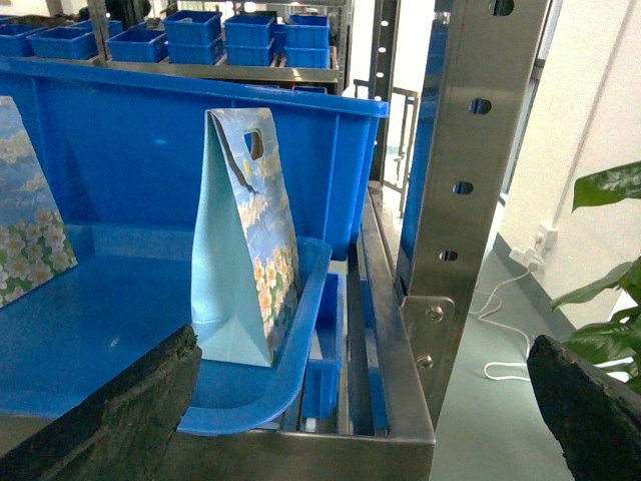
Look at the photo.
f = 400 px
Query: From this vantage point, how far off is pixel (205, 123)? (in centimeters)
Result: 20.2 cm
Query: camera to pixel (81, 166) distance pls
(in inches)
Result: 15.6 in
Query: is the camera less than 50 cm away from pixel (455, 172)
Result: Yes
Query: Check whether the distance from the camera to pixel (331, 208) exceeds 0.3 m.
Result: Yes
